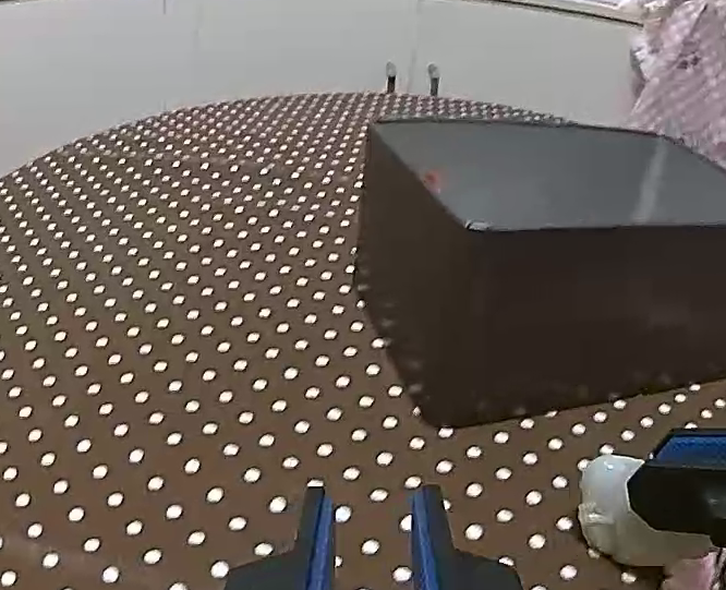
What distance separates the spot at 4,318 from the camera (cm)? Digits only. 22.5
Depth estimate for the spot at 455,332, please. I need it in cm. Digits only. 18.1
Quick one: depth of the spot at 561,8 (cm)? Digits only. 98.5
